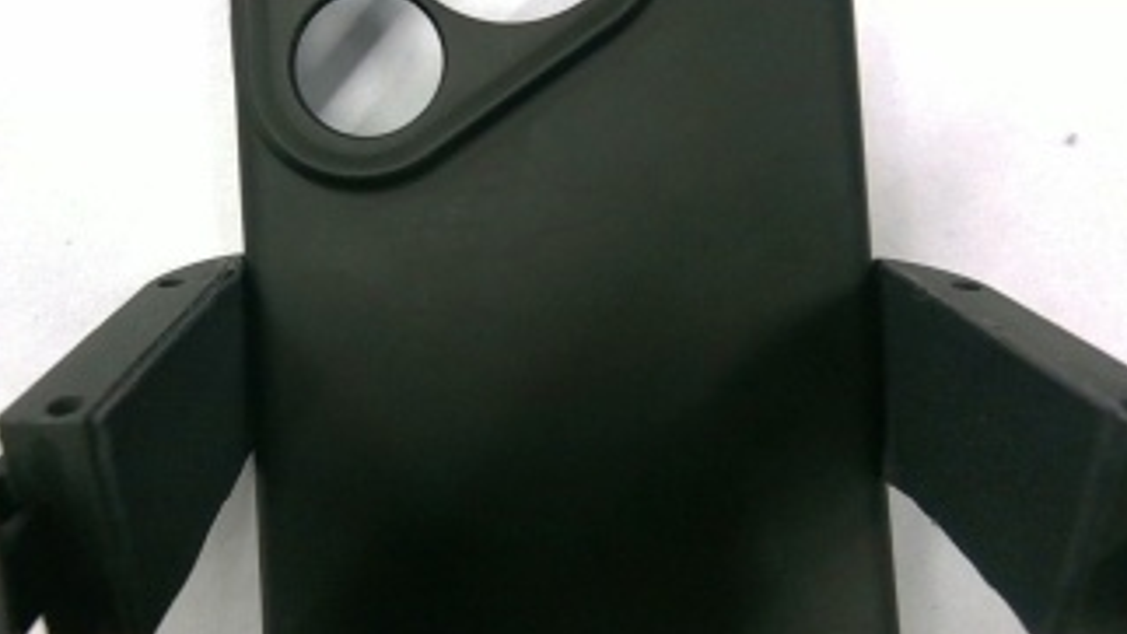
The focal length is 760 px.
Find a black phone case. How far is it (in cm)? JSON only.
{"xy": [568, 387], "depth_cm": 8.5}
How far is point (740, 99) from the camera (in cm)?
8.6
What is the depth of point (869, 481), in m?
0.084
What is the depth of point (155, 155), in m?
0.100
